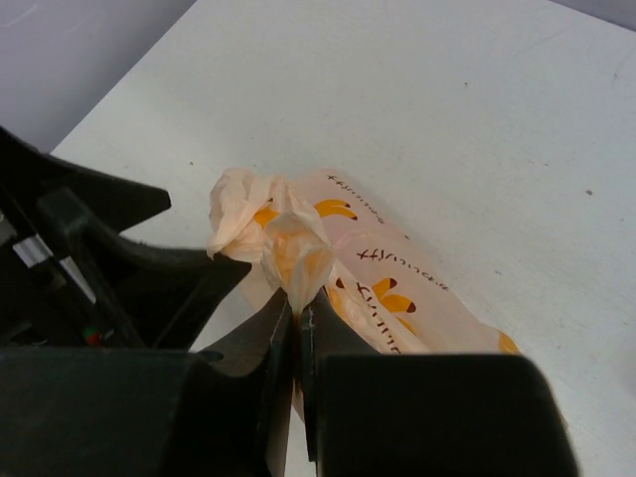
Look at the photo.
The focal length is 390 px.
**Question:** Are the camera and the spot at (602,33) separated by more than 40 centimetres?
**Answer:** yes

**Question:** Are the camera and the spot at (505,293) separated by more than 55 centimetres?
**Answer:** no

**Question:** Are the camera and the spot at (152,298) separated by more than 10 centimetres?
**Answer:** yes

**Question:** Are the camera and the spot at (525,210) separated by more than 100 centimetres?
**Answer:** no

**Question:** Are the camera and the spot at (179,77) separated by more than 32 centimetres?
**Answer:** yes

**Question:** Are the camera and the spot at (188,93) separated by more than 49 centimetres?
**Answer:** yes

